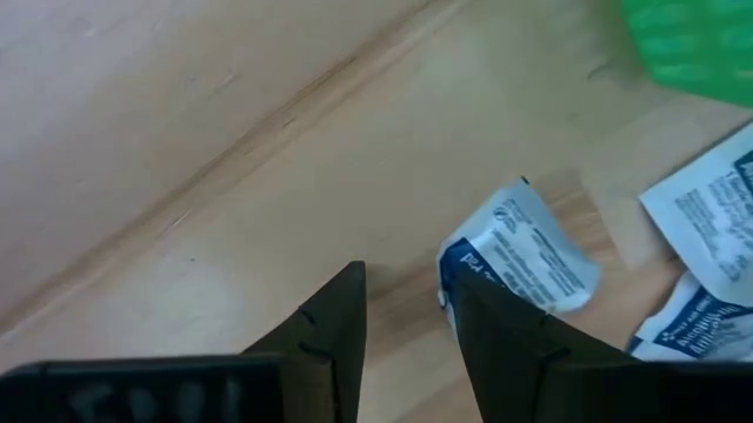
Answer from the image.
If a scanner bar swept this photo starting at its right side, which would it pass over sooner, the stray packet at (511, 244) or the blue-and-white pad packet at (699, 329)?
the blue-and-white pad packet
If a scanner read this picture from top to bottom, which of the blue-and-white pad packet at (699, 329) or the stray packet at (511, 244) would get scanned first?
the stray packet
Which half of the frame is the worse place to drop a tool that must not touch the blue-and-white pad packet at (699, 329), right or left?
right
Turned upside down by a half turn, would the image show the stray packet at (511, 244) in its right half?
no
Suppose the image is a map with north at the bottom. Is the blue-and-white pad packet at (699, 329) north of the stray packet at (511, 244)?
yes
